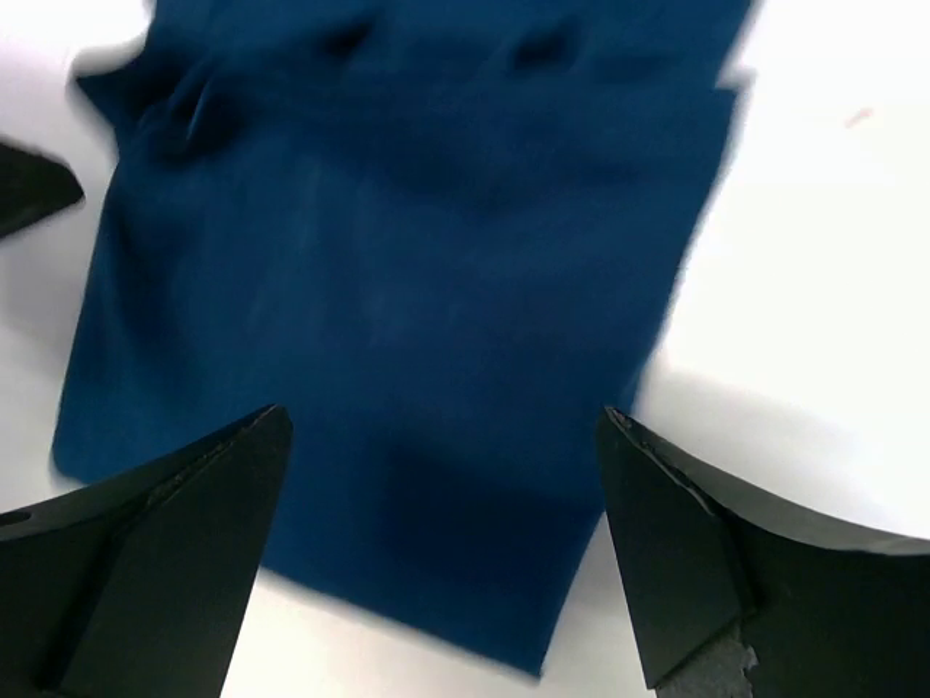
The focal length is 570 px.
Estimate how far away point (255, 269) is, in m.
0.220
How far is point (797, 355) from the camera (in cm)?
18.5
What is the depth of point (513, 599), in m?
0.212
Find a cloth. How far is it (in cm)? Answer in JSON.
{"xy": [406, 263], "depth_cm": 20.6}
